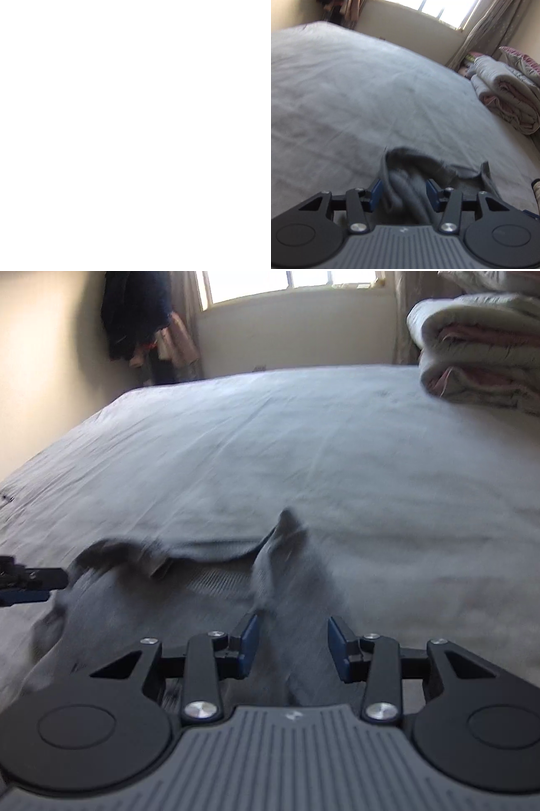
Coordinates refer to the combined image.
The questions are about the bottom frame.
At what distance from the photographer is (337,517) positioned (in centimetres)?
31.8

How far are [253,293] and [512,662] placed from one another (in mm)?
2579

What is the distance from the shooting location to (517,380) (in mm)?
506

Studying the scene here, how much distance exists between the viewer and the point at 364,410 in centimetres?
58.5

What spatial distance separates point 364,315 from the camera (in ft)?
5.33

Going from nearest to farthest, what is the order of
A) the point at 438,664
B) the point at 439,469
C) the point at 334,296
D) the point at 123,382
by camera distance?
1. the point at 438,664
2. the point at 439,469
3. the point at 334,296
4. the point at 123,382

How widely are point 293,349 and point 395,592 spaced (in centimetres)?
221.7

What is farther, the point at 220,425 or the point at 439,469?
the point at 220,425

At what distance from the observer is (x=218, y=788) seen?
3.6cm

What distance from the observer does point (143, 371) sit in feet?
6.84

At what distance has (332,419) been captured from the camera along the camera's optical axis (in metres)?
0.57

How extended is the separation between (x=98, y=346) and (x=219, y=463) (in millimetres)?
2152

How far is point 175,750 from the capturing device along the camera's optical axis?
0.149 ft

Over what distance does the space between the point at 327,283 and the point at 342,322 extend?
372 mm

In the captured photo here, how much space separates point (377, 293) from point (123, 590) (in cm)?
228.3

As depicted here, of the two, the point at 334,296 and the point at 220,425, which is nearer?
the point at 220,425

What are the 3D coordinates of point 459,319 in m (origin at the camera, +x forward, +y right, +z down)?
(0.480, 0.429, -0.528)

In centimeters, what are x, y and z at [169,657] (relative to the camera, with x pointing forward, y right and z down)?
(8.6, -3.1, 3.5)

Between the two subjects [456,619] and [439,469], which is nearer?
[456,619]

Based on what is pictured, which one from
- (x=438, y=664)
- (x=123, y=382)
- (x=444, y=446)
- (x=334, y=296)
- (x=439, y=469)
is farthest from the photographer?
(x=123, y=382)

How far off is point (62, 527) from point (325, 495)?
410 millimetres

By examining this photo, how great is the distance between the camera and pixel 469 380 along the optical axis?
561 millimetres

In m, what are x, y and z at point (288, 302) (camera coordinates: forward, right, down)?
(1.716, 0.095, -1.691)
